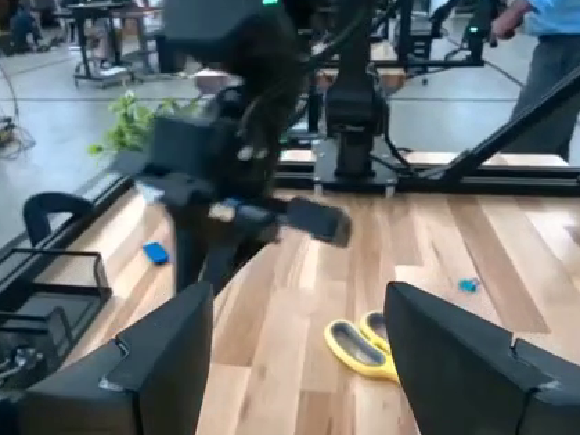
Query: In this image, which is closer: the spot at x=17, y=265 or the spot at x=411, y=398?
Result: The spot at x=411, y=398.
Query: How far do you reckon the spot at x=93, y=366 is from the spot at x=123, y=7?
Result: 524.5 cm.
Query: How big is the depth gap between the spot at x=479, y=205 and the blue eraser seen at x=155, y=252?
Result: 11.3 cm.
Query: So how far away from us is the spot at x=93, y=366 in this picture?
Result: 6.1 cm.
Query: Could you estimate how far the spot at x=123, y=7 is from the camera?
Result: 453.1 cm.
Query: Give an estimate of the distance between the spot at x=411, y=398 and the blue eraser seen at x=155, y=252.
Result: 47.7 cm.
